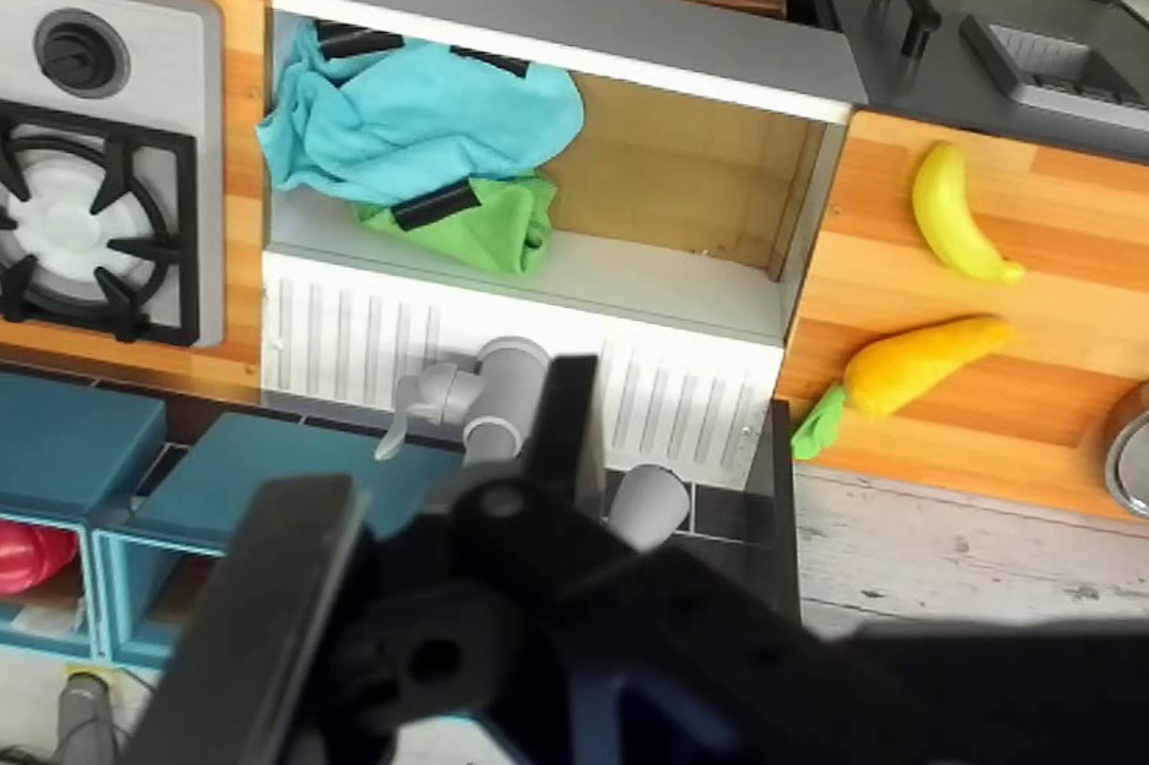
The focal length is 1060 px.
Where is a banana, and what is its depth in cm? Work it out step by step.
Location: (947, 216)
Opposite edges: (921, 156), (988, 283)
Apparent span = √((988 − 921)² + (283 − 156)²) = 144 px
Actual span ≈ 9.0 cm
Depth = focal length × actual span ÷ apparent span = 1060 × 9.0 ÷ 144 = 66.2 cm
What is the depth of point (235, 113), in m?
0.640
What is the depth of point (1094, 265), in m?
0.649
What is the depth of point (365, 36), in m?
0.672
